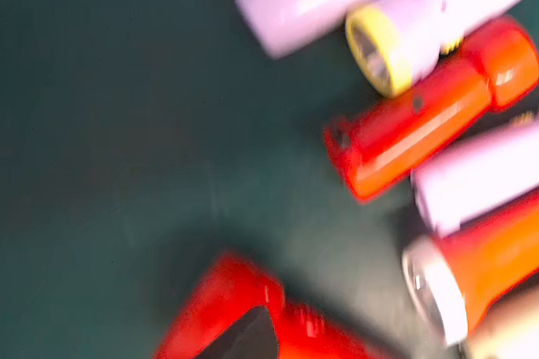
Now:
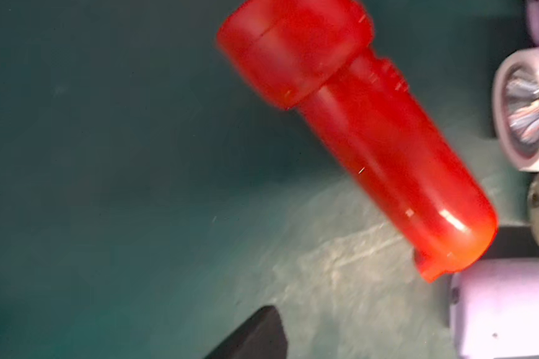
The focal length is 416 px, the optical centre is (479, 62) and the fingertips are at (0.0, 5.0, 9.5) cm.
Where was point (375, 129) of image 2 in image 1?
out of view
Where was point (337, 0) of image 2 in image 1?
[251, 285]
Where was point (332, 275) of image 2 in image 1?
out of view
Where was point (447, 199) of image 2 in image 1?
out of view
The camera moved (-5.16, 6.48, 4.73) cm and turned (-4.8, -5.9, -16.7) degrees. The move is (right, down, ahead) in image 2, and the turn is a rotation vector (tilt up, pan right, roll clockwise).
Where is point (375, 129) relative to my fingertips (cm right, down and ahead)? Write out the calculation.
In image 1: out of view, so can't triangulate
Depth ~ 14.4 cm
Right of the camera = (x - centre x) * depth / focal length = (375 - 479) * 14.4 / 416 = -3.6 cm
Down from the camera = (y - centre y) * depth / focal length = (129 - 62) * 14.4 / 416 = 2.3 cm
From the fingertips = (right, down, depth) - fingertips = (-3.6, 2.3, 14.4) - (0.0, 5.0, 9.5) = (-3.6, -2.7, 4.9) cm
Would the fingertips close on that exact spot? no
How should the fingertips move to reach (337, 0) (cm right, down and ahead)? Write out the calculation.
In image 1: (251, 285)
Lens distortion: small, but non-square pixels can throw off triangulation
Depth ~ 13.7 cm
Right of the camera = (x - centre x) * depth / focal length = (337 - 479) * 13.7 / 416 = -4.7 cm
Down from the camera = (y - centre y) * depth / focal length = (0 - 62) * 13.7 / 416 = -2.0 cm
From the fingertips = (right, down, depth) - fingertips = (-4.7, -2.0, 13.7) - (0.0, 5.0, 9.5) = (-4.7, -7.0, 4.2) cm
Would the fingertips close on that exact spot? no
